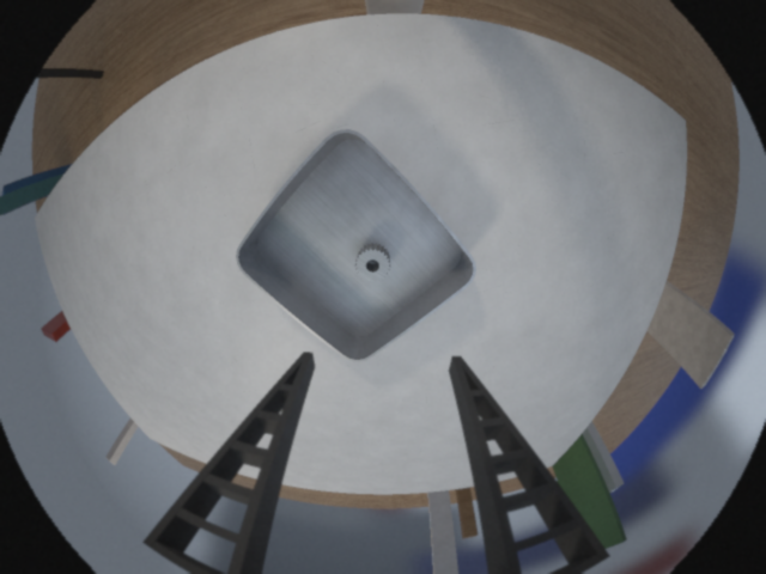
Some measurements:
Question: How far must the arm move sideways so the gripper is aligned with the tray near (332,239)?
Answer: left: 6.0 centimetres

Question: how much do we translate the arm in the plane normal to the approach direction to target point (168,146)
Answer: left: 29.4 centimetres, up: 16.1 centimetres

Question: What is the distance that the fingertips are from the gear near (372,268)?
Answer: 17.5 centimetres

